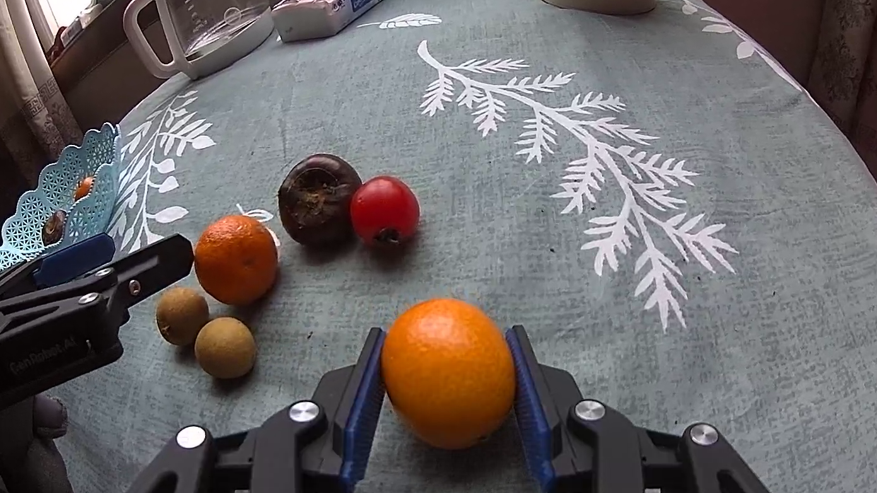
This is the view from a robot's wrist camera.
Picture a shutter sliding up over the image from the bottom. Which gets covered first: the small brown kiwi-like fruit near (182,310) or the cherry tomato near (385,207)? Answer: the small brown kiwi-like fruit
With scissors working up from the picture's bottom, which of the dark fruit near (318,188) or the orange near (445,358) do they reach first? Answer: the orange
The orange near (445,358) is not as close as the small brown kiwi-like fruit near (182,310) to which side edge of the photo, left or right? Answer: left
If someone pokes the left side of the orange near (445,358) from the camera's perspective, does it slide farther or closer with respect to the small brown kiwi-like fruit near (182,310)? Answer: farther
